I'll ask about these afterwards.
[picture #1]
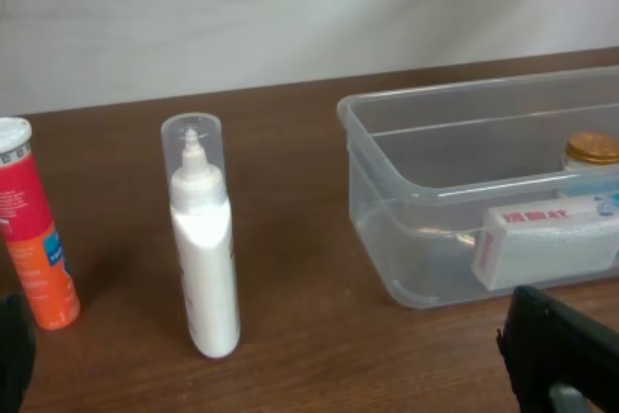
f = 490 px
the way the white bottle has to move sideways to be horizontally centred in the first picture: right.
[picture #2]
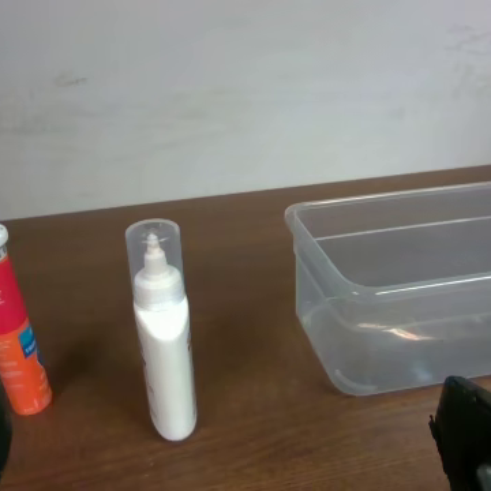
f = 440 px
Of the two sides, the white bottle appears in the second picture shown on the left.
